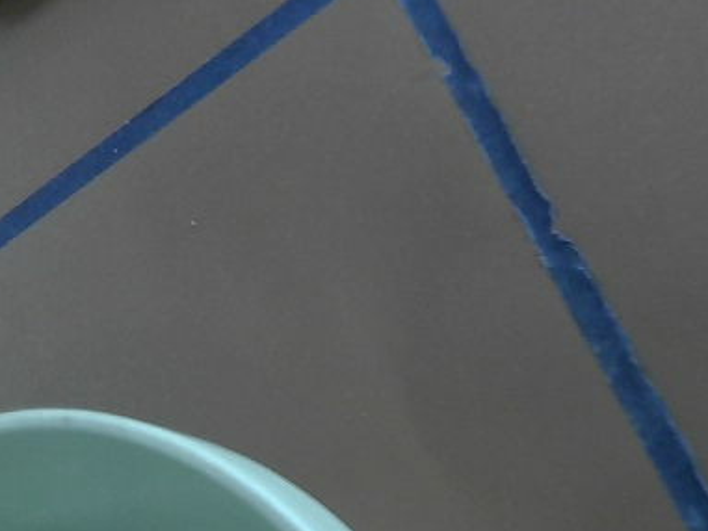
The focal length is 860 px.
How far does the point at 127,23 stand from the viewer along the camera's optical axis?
11.98 inches

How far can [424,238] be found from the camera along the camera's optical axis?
0.25m

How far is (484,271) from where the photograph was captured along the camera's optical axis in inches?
9.51

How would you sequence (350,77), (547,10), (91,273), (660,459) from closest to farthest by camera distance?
(660,459) → (547,10) → (350,77) → (91,273)

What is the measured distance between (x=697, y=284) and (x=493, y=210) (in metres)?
0.06

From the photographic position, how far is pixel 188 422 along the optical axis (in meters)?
0.28

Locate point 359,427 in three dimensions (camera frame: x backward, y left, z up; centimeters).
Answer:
(-25.2, -0.2, -4.8)

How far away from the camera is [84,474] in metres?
0.19

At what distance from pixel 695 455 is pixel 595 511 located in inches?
1.17

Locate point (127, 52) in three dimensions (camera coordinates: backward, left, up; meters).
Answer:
(-0.303, 0.078, 0.073)

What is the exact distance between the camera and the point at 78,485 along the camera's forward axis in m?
0.19

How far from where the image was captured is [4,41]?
32.8cm

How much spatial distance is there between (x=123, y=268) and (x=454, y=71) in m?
0.13

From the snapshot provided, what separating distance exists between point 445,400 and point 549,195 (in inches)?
2.53

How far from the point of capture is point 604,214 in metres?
0.23

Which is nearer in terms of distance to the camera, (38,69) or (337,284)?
(337,284)

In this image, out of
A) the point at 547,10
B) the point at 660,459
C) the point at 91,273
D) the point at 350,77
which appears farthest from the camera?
the point at 91,273

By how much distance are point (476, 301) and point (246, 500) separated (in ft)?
0.31

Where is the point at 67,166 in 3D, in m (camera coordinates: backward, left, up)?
(-0.309, 0.101, 0.035)

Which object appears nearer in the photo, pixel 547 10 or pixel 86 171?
pixel 547 10

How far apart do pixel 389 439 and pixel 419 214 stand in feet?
0.22

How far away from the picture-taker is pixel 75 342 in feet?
0.98

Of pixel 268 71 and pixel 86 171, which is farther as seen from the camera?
pixel 86 171
